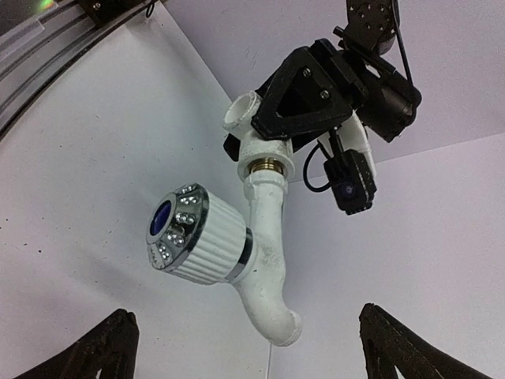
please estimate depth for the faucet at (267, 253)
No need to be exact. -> 5 in
